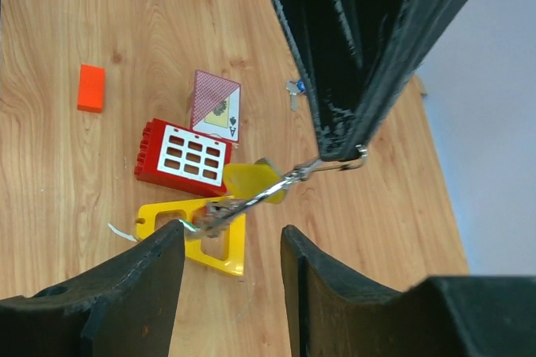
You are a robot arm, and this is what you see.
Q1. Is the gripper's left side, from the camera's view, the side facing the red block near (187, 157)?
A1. yes

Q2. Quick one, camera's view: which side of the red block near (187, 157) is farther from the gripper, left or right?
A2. left

